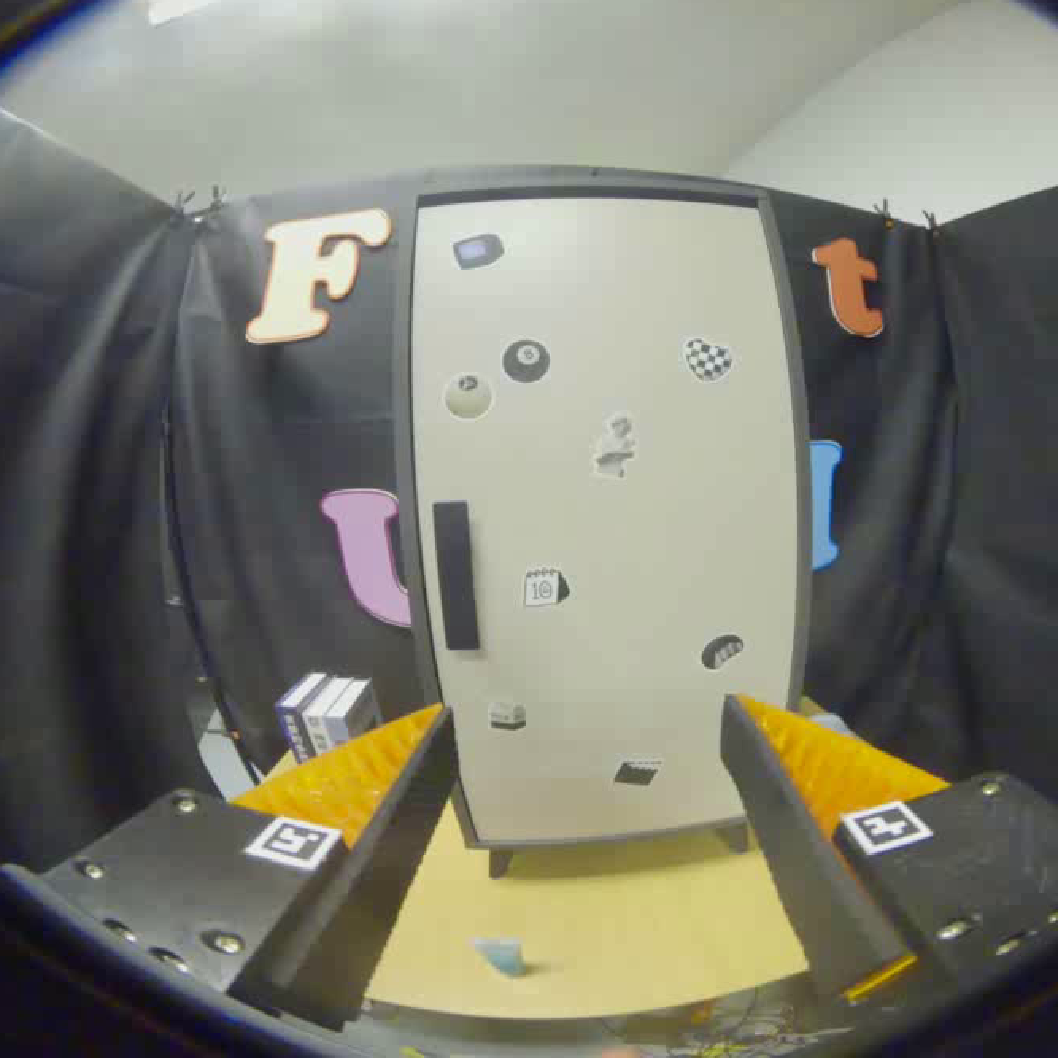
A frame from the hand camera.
[request] Across, is the closed cabinet door bigger than 180 millimetres?
A. Yes B. No
[reply] A
